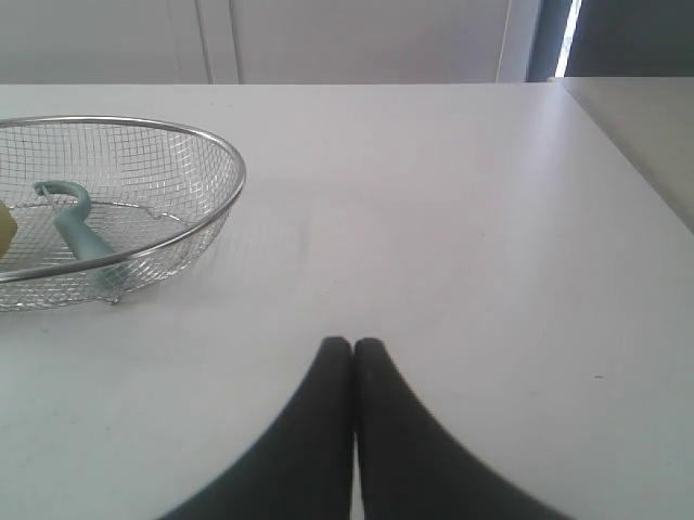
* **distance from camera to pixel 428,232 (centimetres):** 43.8
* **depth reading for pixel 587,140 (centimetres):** 58.8
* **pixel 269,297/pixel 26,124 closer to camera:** pixel 269,297
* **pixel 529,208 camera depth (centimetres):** 47.0
